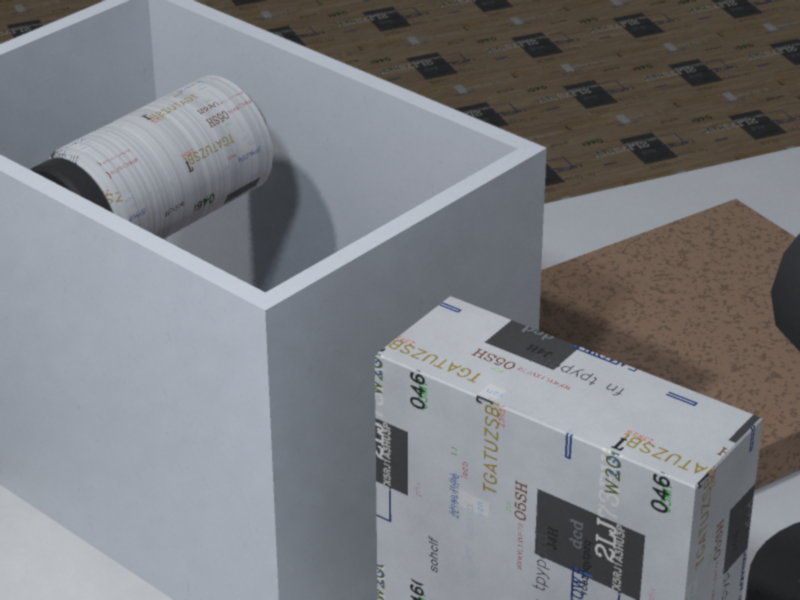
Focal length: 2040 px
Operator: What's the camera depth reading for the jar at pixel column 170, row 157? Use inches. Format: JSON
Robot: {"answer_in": 41.5}
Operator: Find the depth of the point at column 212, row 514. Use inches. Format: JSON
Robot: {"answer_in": 39.8}
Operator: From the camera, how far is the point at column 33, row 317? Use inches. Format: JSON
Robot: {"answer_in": 41.4}
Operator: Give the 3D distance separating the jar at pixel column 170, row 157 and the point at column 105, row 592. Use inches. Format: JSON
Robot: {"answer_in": 9.2}
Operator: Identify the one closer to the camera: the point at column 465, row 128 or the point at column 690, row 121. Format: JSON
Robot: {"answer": "point at column 465, row 128"}
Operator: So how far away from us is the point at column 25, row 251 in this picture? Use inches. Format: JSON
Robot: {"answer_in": 40.5}
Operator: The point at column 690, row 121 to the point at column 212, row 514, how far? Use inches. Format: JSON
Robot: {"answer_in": 99.9}
